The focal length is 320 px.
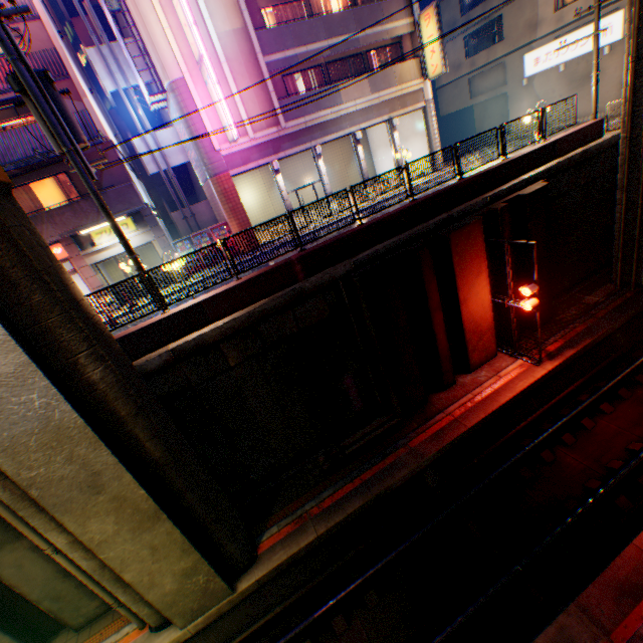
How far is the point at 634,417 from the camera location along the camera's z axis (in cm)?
1071

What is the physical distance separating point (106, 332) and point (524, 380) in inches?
528

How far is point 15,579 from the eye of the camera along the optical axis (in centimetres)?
826

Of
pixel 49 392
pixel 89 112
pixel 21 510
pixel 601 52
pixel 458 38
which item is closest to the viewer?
pixel 49 392

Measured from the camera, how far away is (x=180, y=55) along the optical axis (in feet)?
50.6

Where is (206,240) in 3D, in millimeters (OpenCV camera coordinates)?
(-6849, -4815, 19141)

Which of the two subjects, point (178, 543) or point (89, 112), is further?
point (89, 112)

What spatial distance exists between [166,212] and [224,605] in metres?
27.5

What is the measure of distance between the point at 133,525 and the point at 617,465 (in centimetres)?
1313

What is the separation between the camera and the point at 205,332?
912 centimetres

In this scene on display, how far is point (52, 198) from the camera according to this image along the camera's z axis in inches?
633

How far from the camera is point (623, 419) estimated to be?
35.3ft

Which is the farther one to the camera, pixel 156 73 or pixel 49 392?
pixel 156 73

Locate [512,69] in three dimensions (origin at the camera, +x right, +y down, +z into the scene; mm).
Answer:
(14994, -19717, 25188)

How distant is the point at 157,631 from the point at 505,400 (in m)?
12.7

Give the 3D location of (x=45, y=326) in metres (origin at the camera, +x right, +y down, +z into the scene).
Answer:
(-4.99, 0.08, 5.81)

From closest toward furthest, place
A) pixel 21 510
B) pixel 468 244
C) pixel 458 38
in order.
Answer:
pixel 21 510 < pixel 468 244 < pixel 458 38

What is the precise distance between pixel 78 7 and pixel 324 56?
13.1 m

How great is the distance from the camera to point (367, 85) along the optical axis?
19.5 metres

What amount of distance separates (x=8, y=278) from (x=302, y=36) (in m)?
19.4

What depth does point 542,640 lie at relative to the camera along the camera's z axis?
248 inches

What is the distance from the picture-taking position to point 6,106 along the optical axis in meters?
15.4
